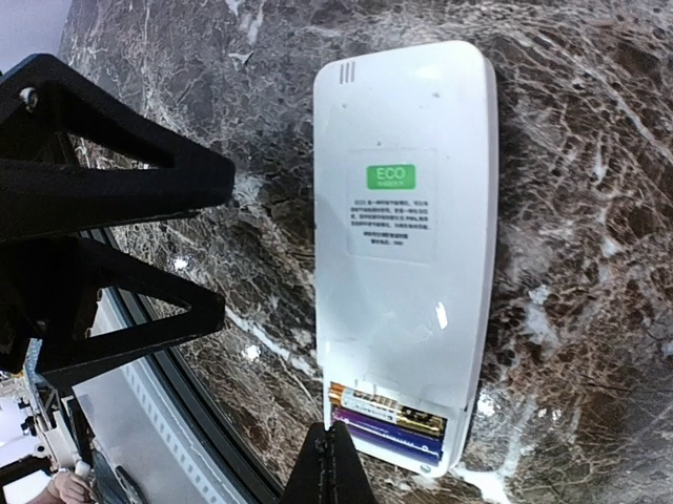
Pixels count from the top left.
[request] From the camera, how far is point (x=216, y=480) (cm)? Tell me briefly.
[reply] Point (x=216, y=480) sits about 22.1 centimetres away.
[request] what is the distance from camera to point (x=211, y=299) minus the distance to point (x=127, y=218)
Report lengths in cm. Tell me briefly.
[reply] Close to 6.1 centimetres.
[request] What's the as-the-crow-flies distance from point (x=583, y=113) to point (x=524, y=70) (cm)? Tell me briefly.
[reply] I'd say 2.1 centimetres.
[request] How far back from the lens is point (x=507, y=205) (cm)? Tell me briefly.
[reply] It's about 9.3 centimetres away.
